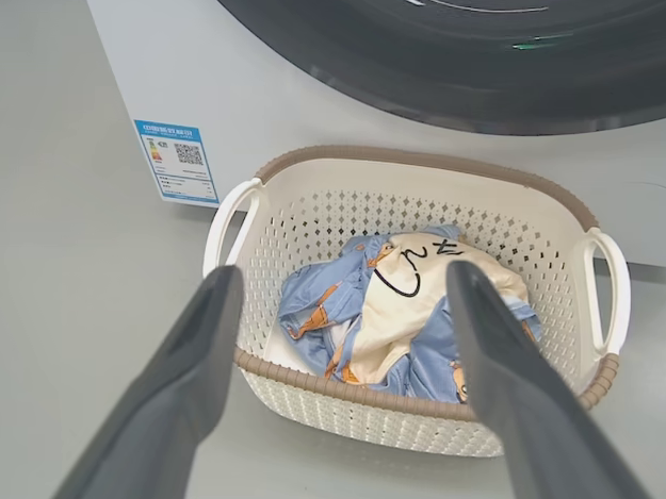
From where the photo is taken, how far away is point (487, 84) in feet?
1.143

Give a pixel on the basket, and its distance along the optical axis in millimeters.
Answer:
(313, 223), 507 millimeters

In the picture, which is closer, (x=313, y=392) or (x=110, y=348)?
(x=313, y=392)

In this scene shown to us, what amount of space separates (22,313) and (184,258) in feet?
0.533

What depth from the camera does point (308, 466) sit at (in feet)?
1.455

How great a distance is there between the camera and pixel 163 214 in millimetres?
604

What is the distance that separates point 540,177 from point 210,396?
0.423m

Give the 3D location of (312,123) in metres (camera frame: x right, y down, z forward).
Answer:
(-0.018, -0.109, 0.453)

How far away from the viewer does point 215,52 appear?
0.412 meters

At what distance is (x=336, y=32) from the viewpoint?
0.342 metres

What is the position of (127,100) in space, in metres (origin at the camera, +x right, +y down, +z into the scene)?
(-0.190, -0.137, 0.476)

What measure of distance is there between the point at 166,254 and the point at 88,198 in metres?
0.136

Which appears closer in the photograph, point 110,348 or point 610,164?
point 610,164

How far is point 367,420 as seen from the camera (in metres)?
0.366

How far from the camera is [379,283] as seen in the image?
1.439 ft

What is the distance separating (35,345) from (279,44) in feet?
1.205

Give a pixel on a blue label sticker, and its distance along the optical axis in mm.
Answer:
(175, 159), 524 mm

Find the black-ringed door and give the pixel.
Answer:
(558,60)

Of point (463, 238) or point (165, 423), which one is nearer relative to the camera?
point (165, 423)

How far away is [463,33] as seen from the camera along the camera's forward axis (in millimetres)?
329

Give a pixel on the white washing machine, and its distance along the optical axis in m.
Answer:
(155, 49), 0.422 m
